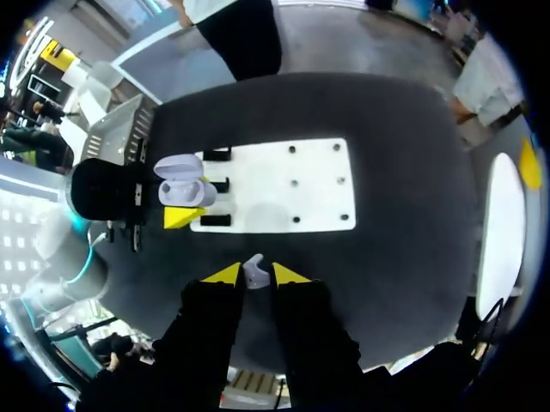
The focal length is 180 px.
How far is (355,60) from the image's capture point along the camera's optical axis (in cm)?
102.9

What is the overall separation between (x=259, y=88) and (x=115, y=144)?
50.1 cm

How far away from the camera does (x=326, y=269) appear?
0.907ft

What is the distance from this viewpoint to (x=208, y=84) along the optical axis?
4.168 ft

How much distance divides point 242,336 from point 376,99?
0.563 meters

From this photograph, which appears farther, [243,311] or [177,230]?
[177,230]

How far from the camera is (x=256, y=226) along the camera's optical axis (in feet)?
1.005

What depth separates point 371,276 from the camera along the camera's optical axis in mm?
257

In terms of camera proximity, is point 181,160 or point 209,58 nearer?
point 181,160

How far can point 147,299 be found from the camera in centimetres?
33.8

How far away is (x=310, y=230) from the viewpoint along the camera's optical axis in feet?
0.941

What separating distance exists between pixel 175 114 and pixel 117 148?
0.263 m

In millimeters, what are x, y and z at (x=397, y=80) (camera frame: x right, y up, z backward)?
(325, 294, -279)

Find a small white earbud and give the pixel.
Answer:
(253, 271)

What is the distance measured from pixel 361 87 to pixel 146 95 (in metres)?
1.632

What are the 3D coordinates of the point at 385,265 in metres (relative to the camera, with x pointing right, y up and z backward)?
(0.212, -0.115, -0.253)

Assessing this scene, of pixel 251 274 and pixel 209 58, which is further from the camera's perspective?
pixel 209 58

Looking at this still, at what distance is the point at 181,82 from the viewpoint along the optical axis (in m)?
1.346
